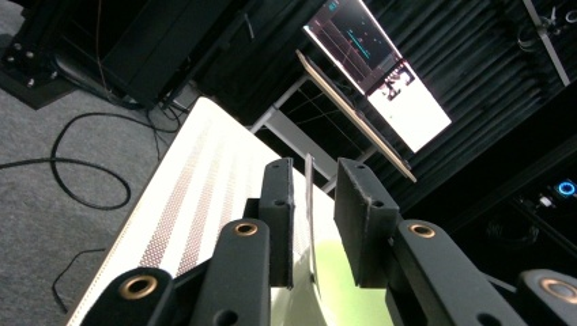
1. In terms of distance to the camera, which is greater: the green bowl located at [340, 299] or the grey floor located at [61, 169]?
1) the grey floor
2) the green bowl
1
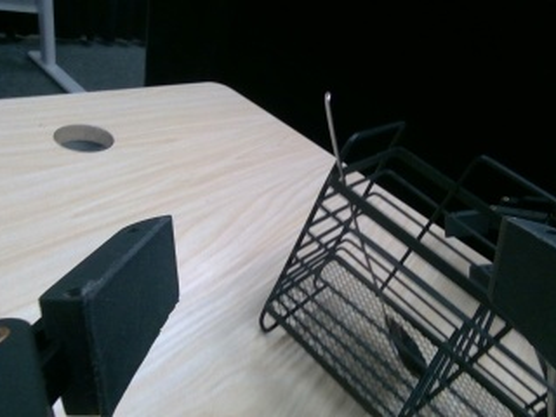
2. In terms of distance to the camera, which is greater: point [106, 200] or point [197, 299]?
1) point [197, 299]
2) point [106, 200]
2
